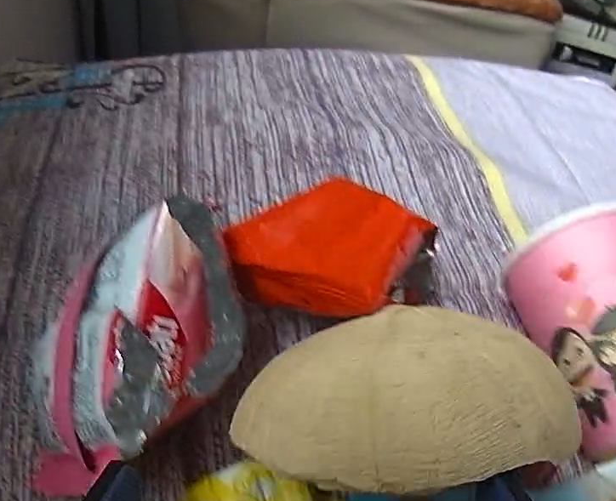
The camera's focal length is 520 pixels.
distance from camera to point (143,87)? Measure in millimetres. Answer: 318 millimetres
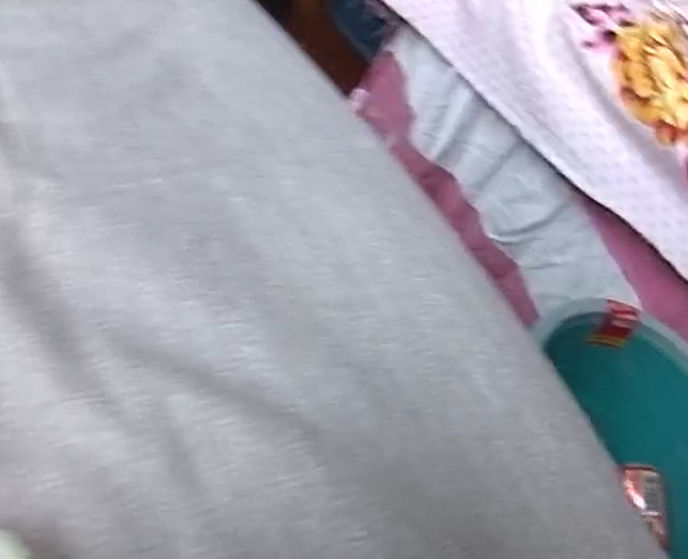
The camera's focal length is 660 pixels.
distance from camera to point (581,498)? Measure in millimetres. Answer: 241 millimetres
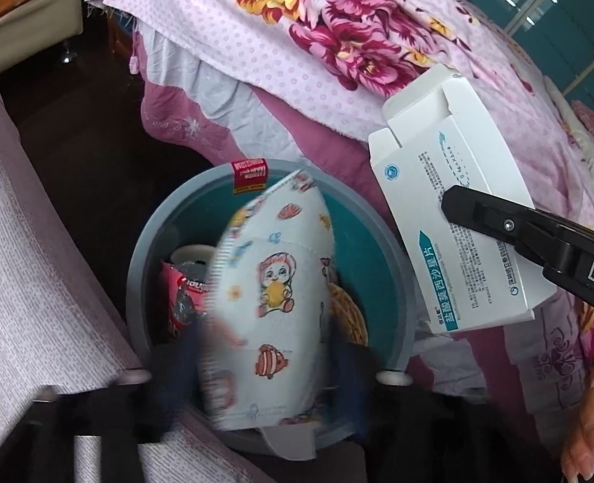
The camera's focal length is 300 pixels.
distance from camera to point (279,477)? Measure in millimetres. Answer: 197 millimetres
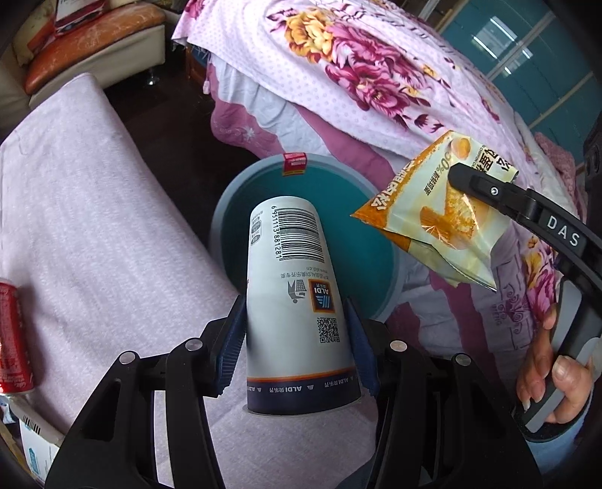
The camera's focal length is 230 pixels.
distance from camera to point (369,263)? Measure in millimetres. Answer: 330 millimetres
